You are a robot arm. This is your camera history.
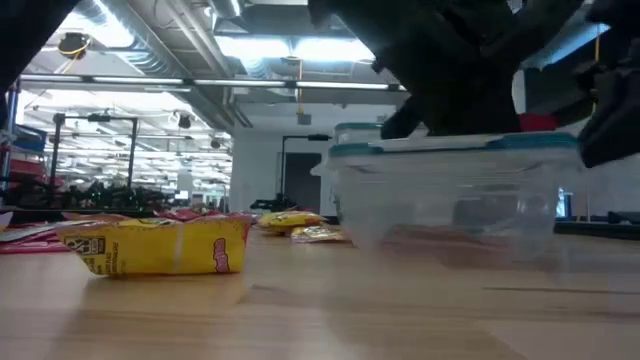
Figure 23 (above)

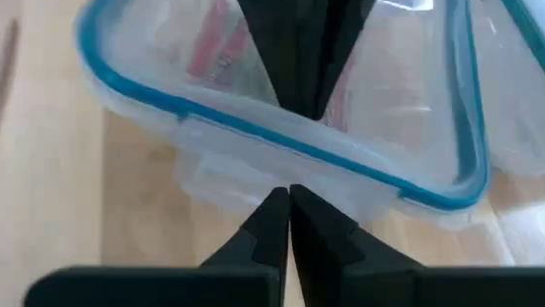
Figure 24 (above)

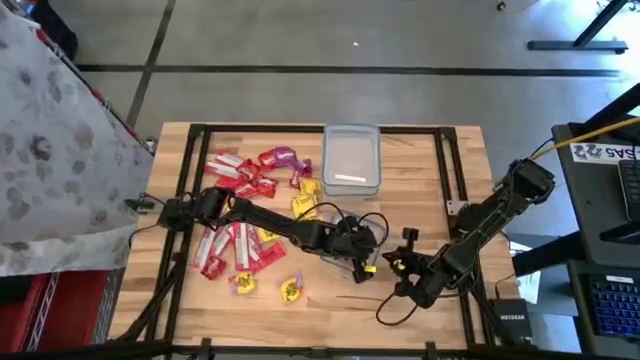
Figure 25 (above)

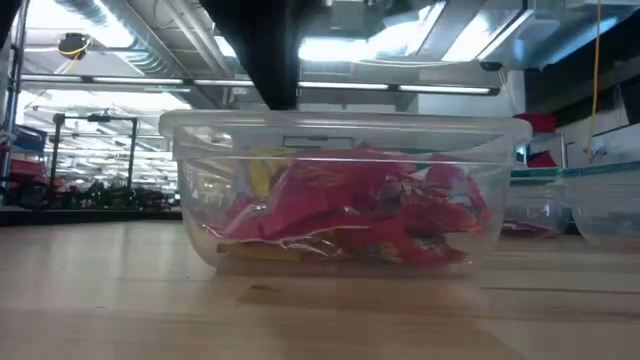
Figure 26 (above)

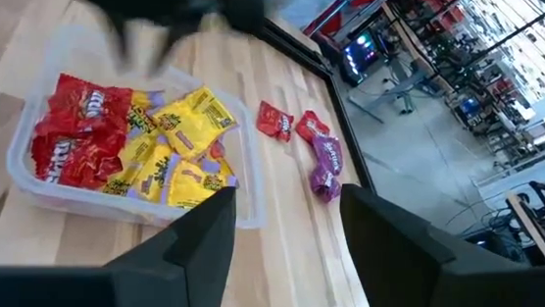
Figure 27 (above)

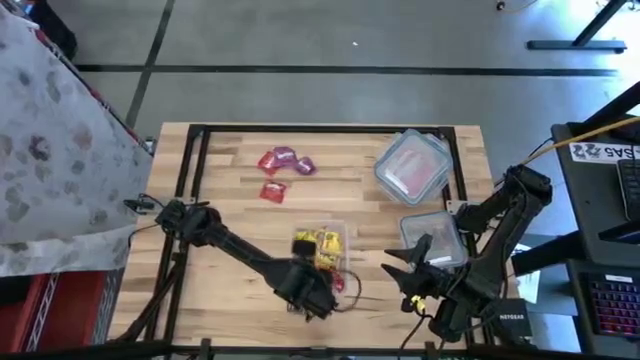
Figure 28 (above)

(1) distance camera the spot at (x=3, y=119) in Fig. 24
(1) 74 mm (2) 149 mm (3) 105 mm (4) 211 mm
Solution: (2) 149 mm
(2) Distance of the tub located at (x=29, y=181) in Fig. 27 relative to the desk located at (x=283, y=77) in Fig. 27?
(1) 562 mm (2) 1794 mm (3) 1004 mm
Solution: (1) 562 mm
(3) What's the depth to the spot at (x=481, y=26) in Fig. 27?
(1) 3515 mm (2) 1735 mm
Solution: (1) 3515 mm
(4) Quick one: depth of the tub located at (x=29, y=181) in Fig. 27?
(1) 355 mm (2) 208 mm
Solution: (2) 208 mm
